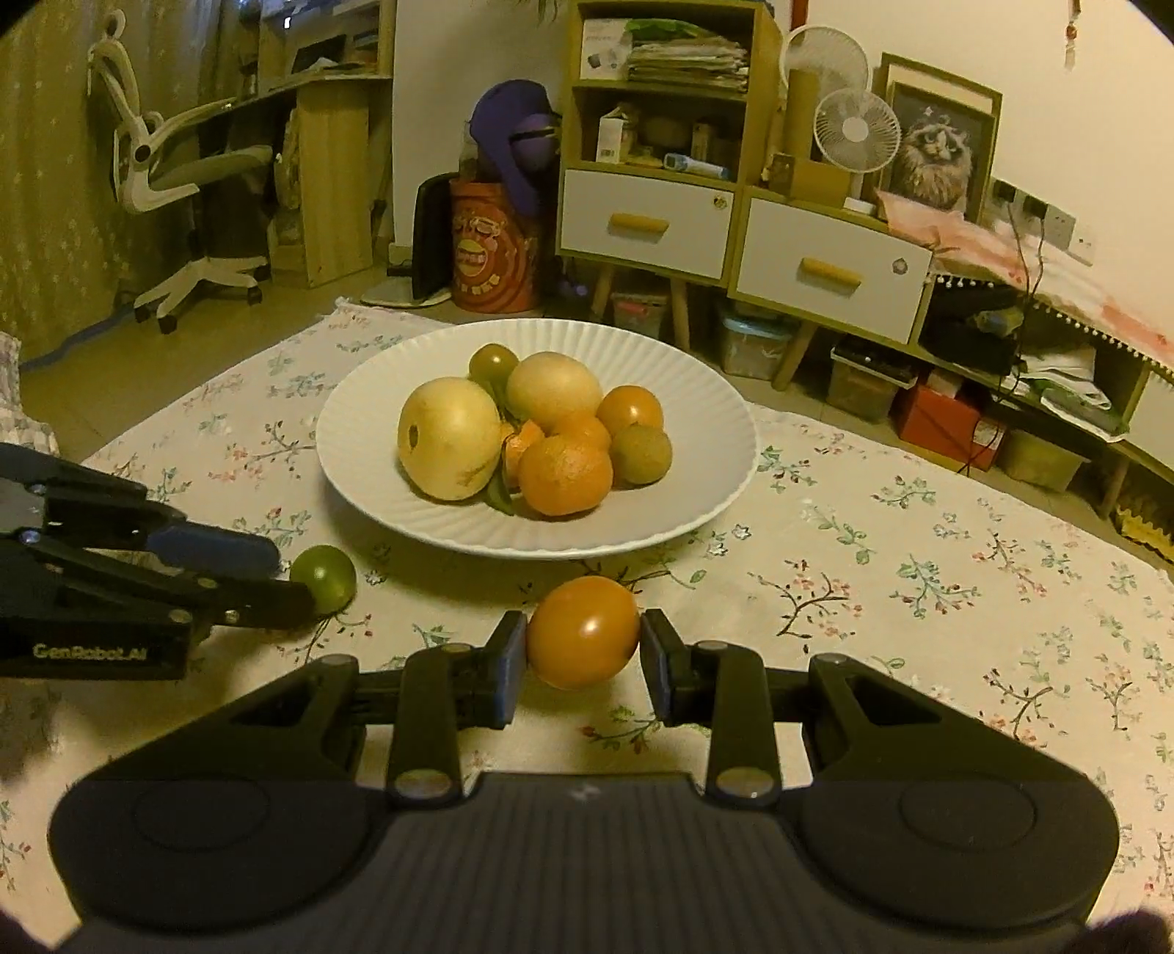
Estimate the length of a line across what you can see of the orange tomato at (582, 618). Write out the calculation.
Physical size ≈ 3.0 cm
Edge pixels: (582, 577), (582, 687)
Size in the image = 687 - 577 = 110 px
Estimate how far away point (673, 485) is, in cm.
24.2
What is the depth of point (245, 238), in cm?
160.1
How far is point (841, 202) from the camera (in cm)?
85.4
